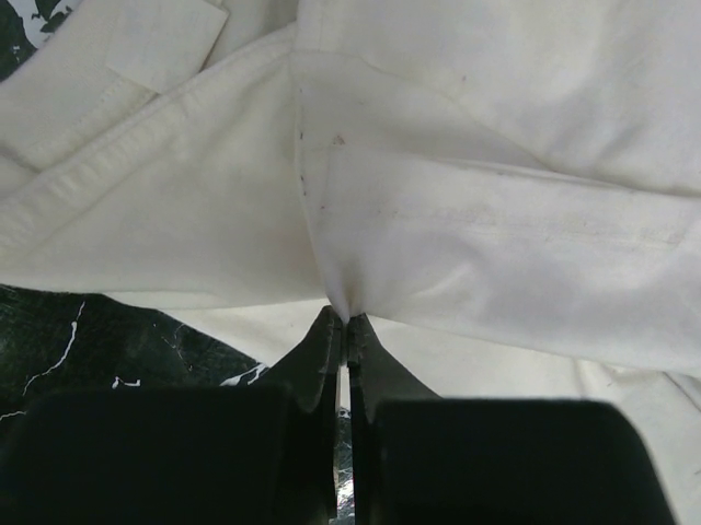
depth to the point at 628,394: 24.5 cm.
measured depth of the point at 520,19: 13.8 cm.
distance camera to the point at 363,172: 14.8 cm.
